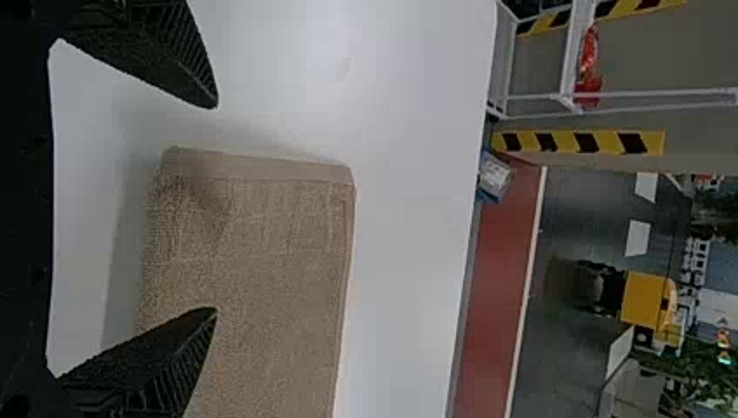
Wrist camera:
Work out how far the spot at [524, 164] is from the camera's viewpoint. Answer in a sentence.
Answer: The distance between the lens and the spot at [524, 164] is 264 cm.
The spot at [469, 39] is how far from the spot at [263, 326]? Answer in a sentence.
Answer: The spot at [263, 326] and the spot at [469, 39] are 37 cm apart.
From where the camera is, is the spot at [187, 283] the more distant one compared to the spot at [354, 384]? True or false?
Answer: false
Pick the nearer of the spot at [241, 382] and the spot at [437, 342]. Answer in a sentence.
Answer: Of the spot at [241, 382] and the spot at [437, 342], the one in front from the camera's view is the spot at [241, 382].
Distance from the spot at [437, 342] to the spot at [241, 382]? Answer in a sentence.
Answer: The estimated distance from the spot at [437, 342] to the spot at [241, 382] is 26 cm.
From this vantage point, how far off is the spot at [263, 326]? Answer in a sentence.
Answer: Relative to the camera, the spot at [263, 326] sits at a depth of 28 cm.
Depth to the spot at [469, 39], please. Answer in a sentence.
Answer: The estimated depth of the spot at [469, 39] from the camera is 43 cm.
